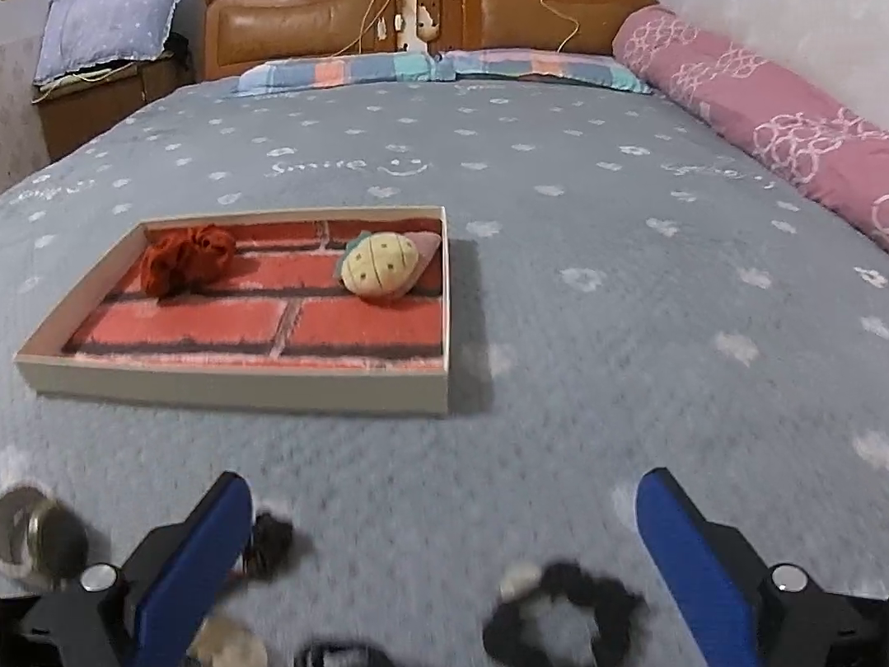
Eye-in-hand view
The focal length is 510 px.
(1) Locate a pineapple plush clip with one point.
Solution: x=381, y=268
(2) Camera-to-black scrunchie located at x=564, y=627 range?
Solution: 18.8 cm
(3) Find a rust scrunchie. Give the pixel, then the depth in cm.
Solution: x=185, y=259, 39.4 cm
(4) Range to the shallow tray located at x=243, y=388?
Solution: 28.9 cm
